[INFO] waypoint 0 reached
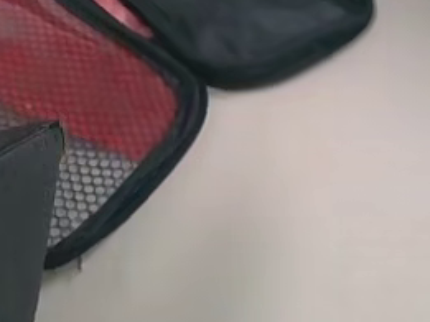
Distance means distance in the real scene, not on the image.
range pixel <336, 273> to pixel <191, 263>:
4.8cm
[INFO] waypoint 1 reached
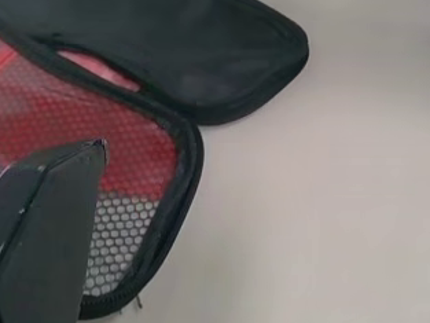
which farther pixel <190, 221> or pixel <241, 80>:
Pixel <241, 80>
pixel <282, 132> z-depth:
27.1cm
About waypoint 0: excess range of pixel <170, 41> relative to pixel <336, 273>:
5.5cm
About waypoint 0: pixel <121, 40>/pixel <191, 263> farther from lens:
Pixel <121, 40>
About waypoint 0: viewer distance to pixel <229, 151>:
24.7cm
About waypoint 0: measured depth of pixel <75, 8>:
27.9cm
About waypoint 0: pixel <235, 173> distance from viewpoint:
24.1cm
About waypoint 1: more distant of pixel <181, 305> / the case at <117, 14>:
The case at <117, 14>
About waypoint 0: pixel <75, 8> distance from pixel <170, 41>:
4.5cm
